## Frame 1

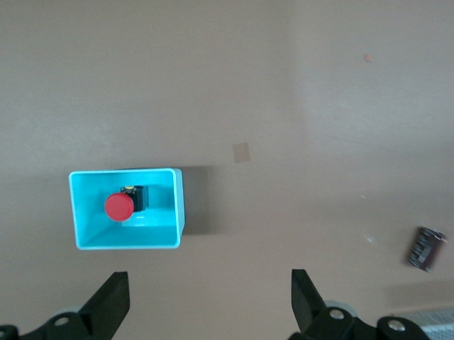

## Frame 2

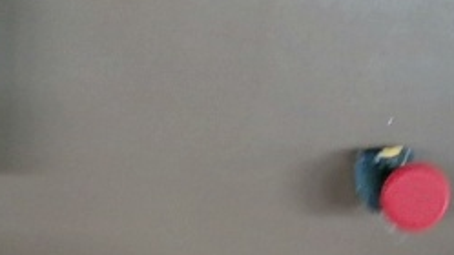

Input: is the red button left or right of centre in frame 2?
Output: right
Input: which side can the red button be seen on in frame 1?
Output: left
